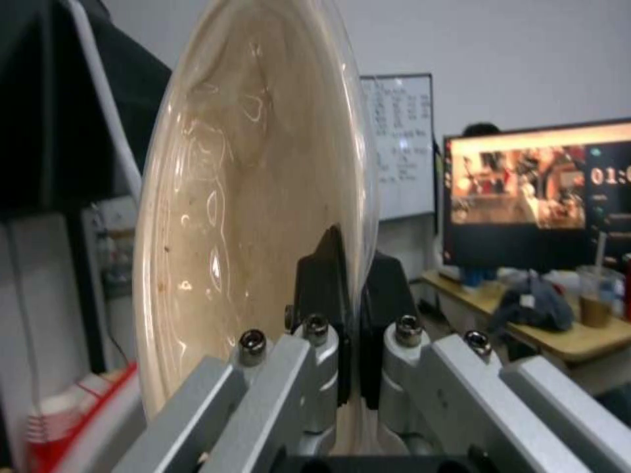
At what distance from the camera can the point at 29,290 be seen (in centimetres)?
88.2

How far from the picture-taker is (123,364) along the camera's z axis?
1.459m

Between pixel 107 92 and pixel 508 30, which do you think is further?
pixel 508 30

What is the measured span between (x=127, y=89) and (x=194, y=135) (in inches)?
38.64

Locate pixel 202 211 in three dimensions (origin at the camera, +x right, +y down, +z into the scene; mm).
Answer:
(-74, -12, 205)

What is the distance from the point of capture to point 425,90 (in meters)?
2.550

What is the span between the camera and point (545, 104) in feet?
9.606

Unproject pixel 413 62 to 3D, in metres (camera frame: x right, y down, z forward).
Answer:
(0.789, -1.060, 2.584)

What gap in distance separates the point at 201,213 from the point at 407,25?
2.759 meters

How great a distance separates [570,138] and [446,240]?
1.480ft

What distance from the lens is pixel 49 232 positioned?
99.2cm

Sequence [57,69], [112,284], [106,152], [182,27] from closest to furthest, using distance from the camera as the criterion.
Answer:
[57,69], [106,152], [112,284], [182,27]

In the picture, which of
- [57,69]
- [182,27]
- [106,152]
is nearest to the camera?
[57,69]

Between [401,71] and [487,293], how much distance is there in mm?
1792

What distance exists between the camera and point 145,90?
1.028 metres

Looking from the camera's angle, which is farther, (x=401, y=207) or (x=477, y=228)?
(x=401, y=207)

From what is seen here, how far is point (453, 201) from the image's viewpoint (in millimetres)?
1160

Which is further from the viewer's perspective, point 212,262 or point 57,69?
point 57,69

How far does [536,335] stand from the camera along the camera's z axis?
0.953 m

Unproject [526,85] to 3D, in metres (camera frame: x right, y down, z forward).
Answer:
(1.902, -1.021, 2.856)

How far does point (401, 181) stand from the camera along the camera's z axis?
2.653m

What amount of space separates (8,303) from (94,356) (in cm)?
42.2

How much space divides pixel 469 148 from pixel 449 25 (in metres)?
1.917
